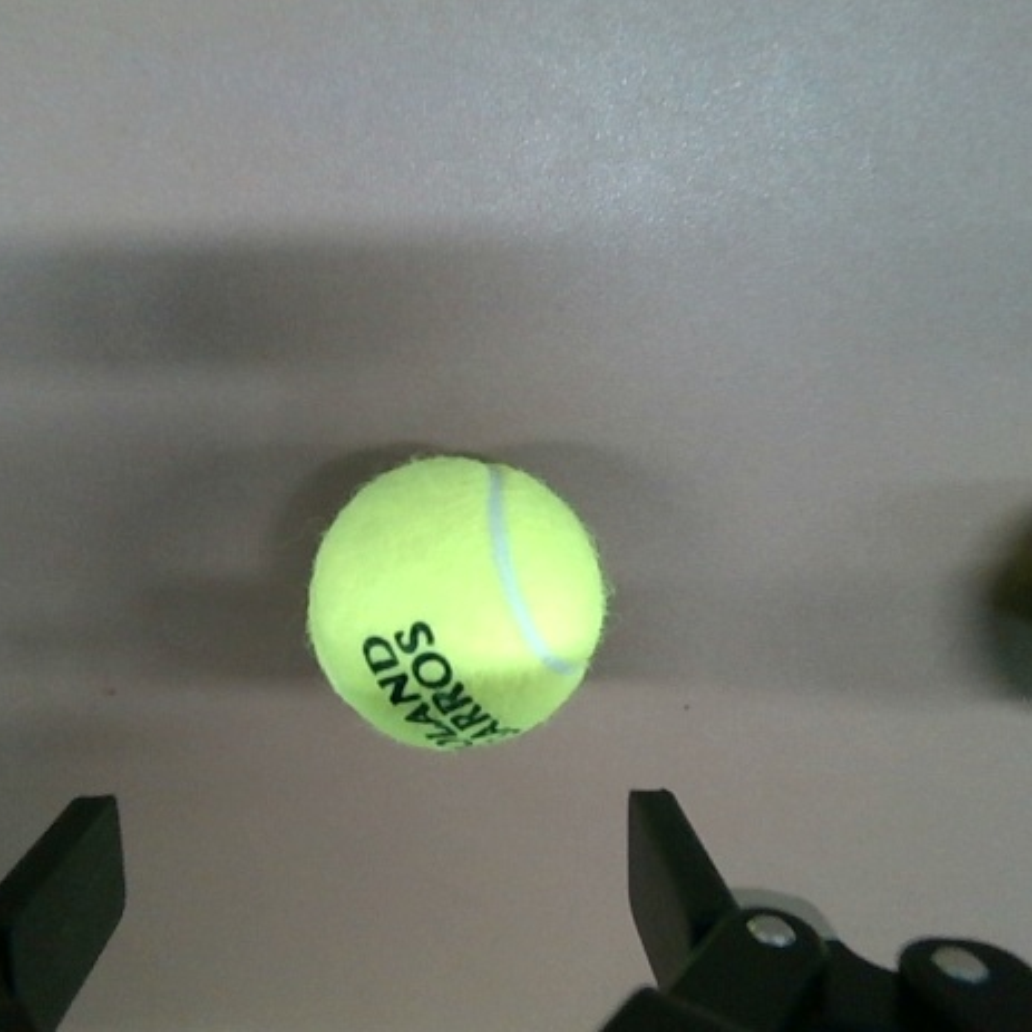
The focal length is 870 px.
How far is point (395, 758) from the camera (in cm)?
25.7
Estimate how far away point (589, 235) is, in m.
0.21
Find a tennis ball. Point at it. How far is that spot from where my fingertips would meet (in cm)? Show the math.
Where the fingertips would meet: pixel (376, 814), depth ≈ 16.4 cm
Tennis ball: pixel (455, 587), depth ≈ 17.7 cm
Ahead = object depth - fingertip depth = 17.7 - 16.4 = 1.3 cm
Right of the fingertips ≈ 1.5 cm
Down from the fingertips ≈ -4.2 cm
Straight-line distance = sqrt(ahead^2 + right^2 + down^2) = sqrt(1.3^2 + 1.5^2 + (-4.2)^2) = 4.6 cm
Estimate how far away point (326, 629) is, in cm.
19.0
